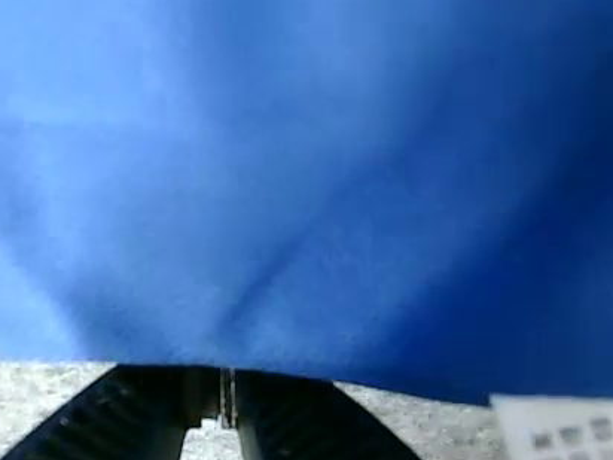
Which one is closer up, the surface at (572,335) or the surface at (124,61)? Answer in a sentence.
Between the surface at (572,335) and the surface at (124,61), the one more in the foreground is the surface at (124,61).

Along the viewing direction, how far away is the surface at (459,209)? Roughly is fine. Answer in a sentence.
The surface at (459,209) appears at a camera distance of 0.11 m.

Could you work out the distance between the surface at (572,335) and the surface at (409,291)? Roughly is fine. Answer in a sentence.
Between the surface at (572,335) and the surface at (409,291), the distance is 0.03 m.

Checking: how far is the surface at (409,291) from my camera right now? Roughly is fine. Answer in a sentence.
The estimated depth of the surface at (409,291) from the camera is 0.12 m.

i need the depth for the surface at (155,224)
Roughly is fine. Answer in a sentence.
Along the camera's viewing axis, the surface at (155,224) is 0.11 m out.

